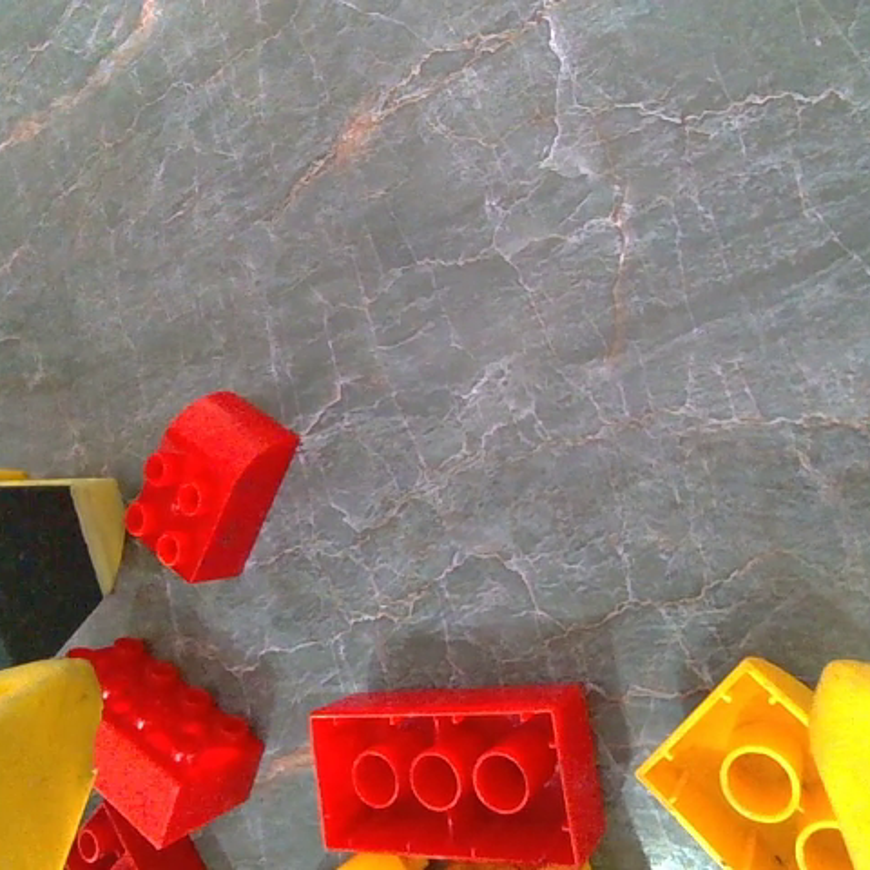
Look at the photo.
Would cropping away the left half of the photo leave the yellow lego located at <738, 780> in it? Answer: Yes.
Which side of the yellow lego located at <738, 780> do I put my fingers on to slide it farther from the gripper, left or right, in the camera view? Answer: Left.
